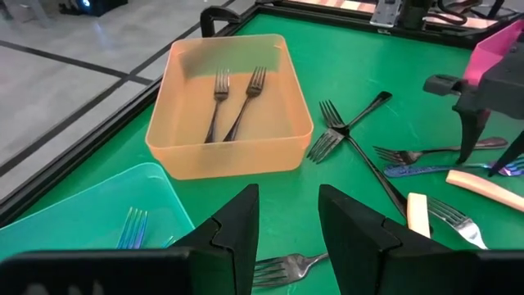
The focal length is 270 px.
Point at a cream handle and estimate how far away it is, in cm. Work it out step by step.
Position in the image: (417, 200)
Edge pixels: (407, 216), (427, 214)
Span in pixels = sqrt((427 - 407)^2 + (216 - 214)^2) = 20 px
Physical span ≈ 2.1 cm
Depth = focal length * physical span / span in pixels = 270 * 2.1 / 20 = 28.4 cm
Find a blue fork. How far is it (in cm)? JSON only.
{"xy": [132, 237], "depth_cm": 27.1}
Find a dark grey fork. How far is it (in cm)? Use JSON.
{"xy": [255, 86], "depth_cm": 44.5}
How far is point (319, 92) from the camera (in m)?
0.451
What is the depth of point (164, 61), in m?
2.127
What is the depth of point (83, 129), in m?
1.613
